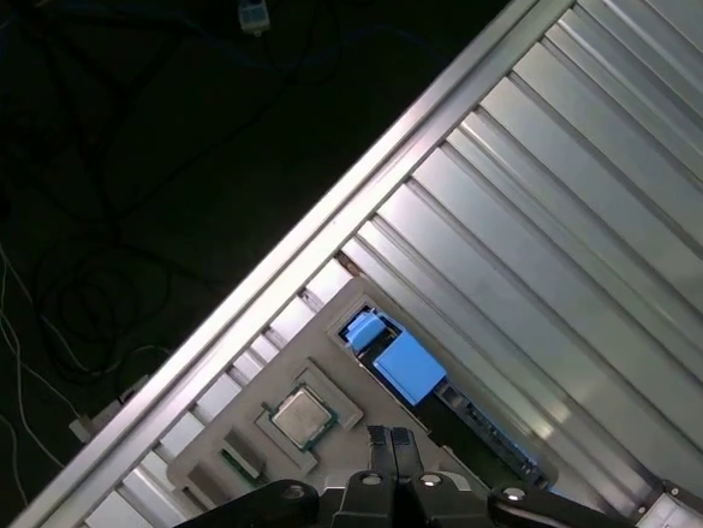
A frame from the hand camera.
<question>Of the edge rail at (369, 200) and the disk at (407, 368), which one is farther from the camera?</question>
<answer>The edge rail is the farther one.</answer>
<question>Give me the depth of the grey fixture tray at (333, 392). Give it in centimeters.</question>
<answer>It's 34.1 cm away.</answer>
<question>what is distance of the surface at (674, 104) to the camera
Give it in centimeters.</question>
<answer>Close to 37.7 cm.</answer>
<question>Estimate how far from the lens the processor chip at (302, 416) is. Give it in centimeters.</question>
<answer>Approximately 33.8 cm.</answer>
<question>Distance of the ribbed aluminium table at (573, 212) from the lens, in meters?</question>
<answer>Its depth is about 0.370 m.</answer>
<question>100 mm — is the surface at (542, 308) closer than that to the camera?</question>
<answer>no</answer>
